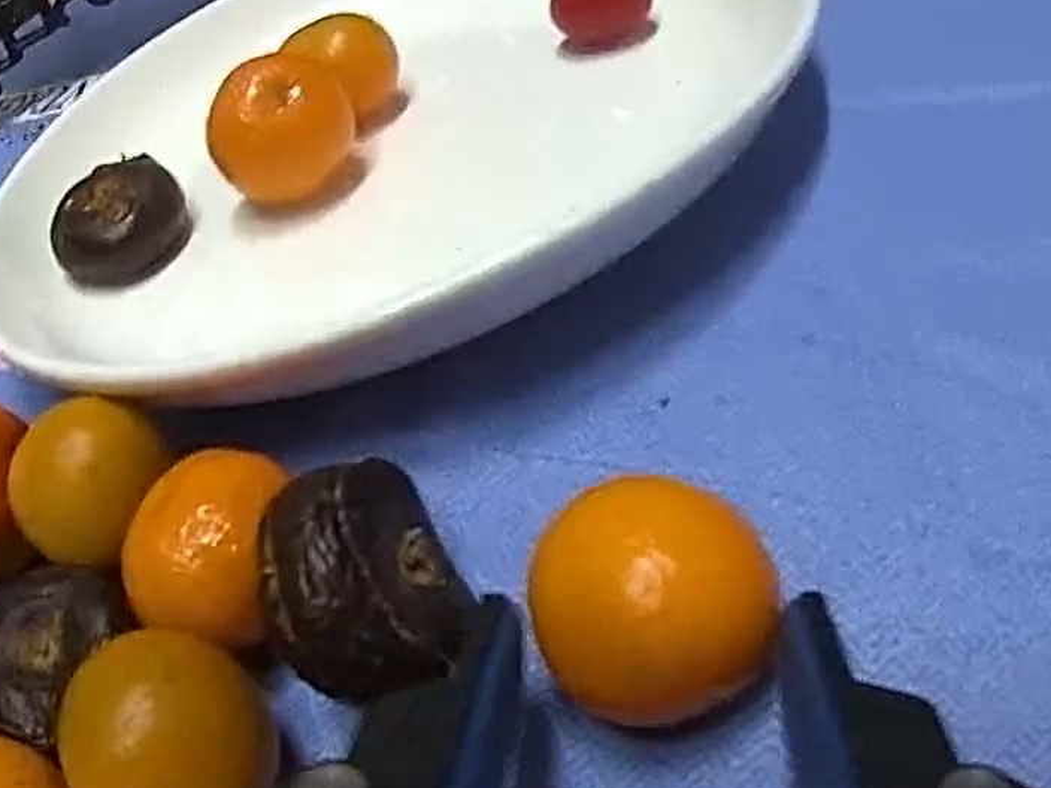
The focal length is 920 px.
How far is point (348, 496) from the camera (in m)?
0.130
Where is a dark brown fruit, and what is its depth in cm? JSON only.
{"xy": [367, 605], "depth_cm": 12.1}
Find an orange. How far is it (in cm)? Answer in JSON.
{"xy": [650, 578], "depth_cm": 11.6}
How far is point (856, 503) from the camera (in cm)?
15.2
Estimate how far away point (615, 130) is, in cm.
23.5
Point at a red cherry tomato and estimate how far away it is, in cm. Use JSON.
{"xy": [600, 5], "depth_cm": 25.4}
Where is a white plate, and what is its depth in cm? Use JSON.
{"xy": [526, 166], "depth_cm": 23.2}
